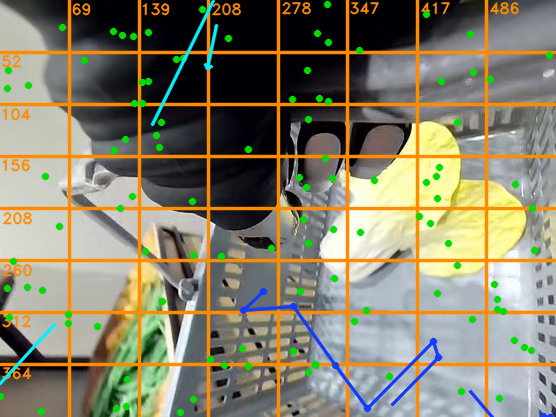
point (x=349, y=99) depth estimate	0.067 meters
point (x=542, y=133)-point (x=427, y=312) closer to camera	Point (x=542, y=133)
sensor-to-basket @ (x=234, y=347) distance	0.266 meters
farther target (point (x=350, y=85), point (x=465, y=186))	Point (x=465, y=186)
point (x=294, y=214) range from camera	0.111 meters
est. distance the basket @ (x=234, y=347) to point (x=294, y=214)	0.210 meters
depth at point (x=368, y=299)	0.304 meters
